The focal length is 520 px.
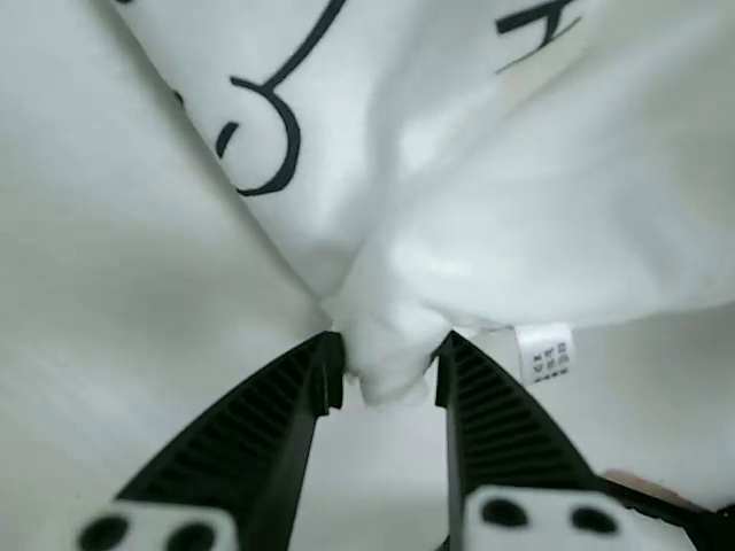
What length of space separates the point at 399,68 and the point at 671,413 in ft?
0.524

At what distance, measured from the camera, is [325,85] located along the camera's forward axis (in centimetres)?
12.6

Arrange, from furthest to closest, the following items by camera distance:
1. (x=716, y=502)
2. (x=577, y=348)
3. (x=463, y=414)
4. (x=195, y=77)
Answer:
(x=716, y=502), (x=577, y=348), (x=195, y=77), (x=463, y=414)

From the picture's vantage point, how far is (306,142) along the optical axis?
131 mm

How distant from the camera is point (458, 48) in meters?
0.126

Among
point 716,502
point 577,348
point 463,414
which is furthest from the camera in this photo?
point 716,502

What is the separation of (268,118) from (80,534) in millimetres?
95

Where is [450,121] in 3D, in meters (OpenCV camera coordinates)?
(0.021, -0.040, 0.133)

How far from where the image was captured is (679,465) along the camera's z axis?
0.206 meters

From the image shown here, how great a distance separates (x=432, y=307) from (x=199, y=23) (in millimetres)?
89

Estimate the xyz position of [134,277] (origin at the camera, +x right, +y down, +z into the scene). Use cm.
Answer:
(-6.8, 0.0, 15.2)

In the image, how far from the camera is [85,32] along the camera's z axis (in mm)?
122

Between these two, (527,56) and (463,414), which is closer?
(463,414)

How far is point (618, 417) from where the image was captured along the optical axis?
0.192 meters

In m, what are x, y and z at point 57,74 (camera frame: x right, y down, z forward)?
(-0.075, -0.049, 0.126)

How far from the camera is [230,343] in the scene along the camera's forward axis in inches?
6.49

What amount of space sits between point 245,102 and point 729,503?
247mm

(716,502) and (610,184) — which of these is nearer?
(610,184)

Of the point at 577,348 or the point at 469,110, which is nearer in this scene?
the point at 469,110

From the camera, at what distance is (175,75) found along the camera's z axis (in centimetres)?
12.3

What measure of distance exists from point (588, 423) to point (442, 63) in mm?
140

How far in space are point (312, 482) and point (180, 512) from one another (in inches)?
5.21

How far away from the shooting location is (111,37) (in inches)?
4.84
